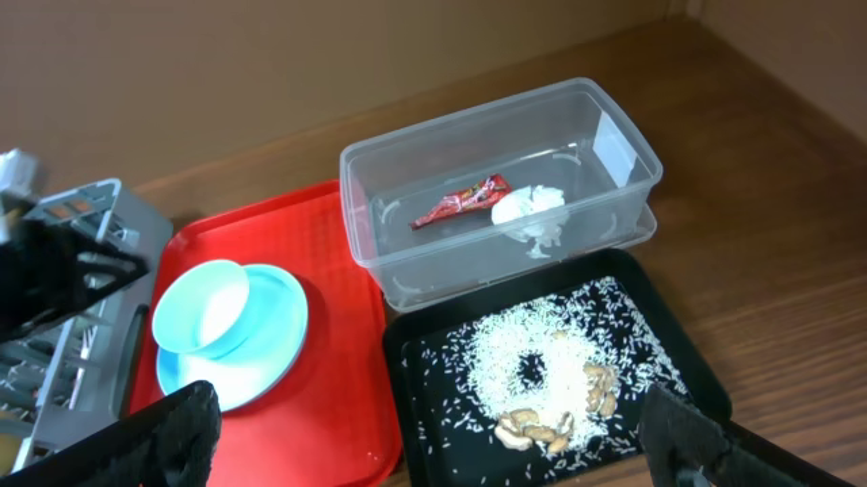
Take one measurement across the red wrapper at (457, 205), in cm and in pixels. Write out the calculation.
Physical size ≈ 13.2 cm
Edges: (410, 226), (507, 184)
Apparent size = √((507 − 410)² + (226 − 184)²) = 106 px
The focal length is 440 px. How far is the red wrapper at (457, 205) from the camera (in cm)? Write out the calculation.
Distance from the camera = focal length × physical size / apparent size = 440 × 13.2 / 106 = 54.8 cm
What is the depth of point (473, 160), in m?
0.577
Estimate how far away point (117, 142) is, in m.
0.684
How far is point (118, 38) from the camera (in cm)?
57.3
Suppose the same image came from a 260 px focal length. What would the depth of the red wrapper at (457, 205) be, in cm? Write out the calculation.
Distance from the camera = focal length × physical size / apparent size = 260 × 13.2 / 106 = 32.4 cm
